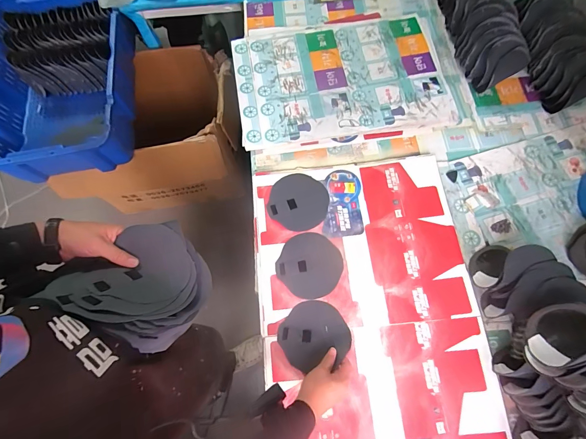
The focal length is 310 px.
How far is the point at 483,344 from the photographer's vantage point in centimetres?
64.8

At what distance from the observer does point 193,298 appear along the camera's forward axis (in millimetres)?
463

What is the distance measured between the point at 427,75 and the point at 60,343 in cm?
101.8

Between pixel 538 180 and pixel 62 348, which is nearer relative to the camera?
pixel 62 348

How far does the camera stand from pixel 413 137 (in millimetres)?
835

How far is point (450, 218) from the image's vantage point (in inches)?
29.48

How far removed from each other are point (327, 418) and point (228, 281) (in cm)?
106.9

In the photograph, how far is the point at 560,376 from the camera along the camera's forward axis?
50.8cm

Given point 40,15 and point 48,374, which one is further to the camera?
point 40,15

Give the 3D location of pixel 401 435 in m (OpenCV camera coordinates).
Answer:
(0.214, 0.427, 0.607)

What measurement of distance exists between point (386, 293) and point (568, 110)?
2.527 ft

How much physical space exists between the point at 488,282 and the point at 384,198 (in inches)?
11.34

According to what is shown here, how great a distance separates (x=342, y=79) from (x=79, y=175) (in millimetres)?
952

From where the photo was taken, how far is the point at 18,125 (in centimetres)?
107.3

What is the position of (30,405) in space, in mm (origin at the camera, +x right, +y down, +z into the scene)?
(-207, 147, 242)

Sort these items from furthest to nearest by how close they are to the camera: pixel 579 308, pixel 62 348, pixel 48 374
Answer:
pixel 579 308
pixel 62 348
pixel 48 374

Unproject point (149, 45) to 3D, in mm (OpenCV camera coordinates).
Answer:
(-582, -707, 1246)

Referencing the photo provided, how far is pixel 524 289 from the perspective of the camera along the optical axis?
0.61 metres

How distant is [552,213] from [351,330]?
23.29 inches

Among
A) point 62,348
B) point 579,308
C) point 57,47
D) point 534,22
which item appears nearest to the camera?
point 62,348

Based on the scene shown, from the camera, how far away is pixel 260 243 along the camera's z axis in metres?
0.73

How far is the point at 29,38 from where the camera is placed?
1.04 meters

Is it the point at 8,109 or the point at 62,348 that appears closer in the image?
the point at 62,348
